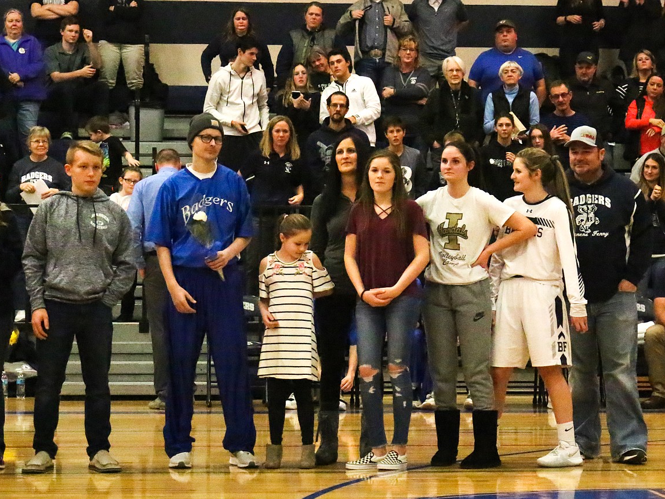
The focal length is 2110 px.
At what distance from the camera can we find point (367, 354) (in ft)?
38.2

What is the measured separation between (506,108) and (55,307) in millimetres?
10927

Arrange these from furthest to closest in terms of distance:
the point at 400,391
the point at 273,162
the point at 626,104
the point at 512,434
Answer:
1. the point at 626,104
2. the point at 273,162
3. the point at 512,434
4. the point at 400,391

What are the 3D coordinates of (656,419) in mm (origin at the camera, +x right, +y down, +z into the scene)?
(2493, 1309, 16233)

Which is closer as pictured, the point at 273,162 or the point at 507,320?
the point at 507,320

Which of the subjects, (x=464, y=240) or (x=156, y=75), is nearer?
(x=464, y=240)

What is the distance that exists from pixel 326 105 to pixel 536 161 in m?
8.55

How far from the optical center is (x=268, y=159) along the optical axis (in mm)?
19891

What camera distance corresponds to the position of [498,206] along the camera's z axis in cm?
1183

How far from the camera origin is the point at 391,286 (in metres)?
11.6

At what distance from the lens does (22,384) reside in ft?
61.1

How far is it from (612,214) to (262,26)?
16284mm

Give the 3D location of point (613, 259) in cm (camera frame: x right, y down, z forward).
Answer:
(164, 6, 1232)

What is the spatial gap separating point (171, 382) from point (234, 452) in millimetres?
551

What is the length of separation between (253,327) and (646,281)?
3739mm

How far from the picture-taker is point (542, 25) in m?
28.5

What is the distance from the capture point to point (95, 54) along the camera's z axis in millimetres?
24174

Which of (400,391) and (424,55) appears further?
(424,55)

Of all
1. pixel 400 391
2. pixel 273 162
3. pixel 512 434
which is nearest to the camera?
pixel 400 391

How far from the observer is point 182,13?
28.0 metres

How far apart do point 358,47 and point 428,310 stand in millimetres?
12662

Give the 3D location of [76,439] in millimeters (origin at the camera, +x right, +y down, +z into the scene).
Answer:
(-1698, 1261, 14017)

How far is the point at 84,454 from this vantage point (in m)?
12.7
